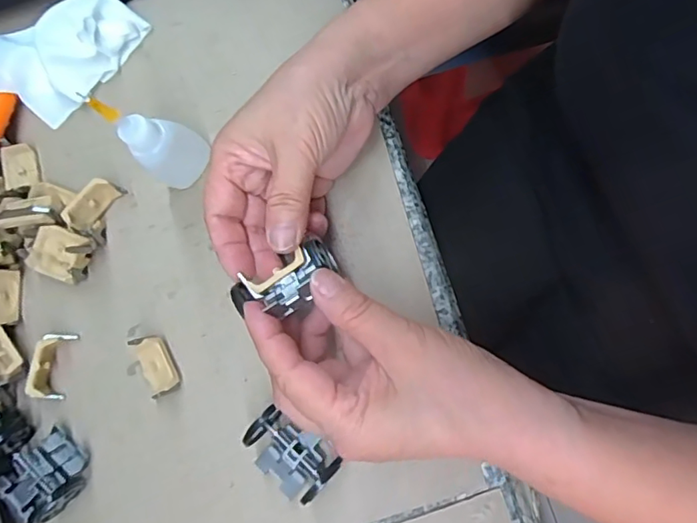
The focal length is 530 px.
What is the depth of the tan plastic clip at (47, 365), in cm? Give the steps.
Endpoints: (58, 333), (42, 399)
True size ≈ 3.9 cm
Apparent size = √((58 − 42)² + (399 − 333)²) = 68 px
Distance = focal length × true size ÷ apparent size = 530 × 3.9 ÷ 68 = 30.4 cm
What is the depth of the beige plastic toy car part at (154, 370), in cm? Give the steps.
Endpoints: (143, 336), (169, 393)
True size ≈ 3.5 cm
Apparent size = √((169 − 143)² + (393 − 336)²) = 63 px
Distance = focal length × true size ÷ apparent size = 530 × 3.5 ÷ 63 = 29.4 cm
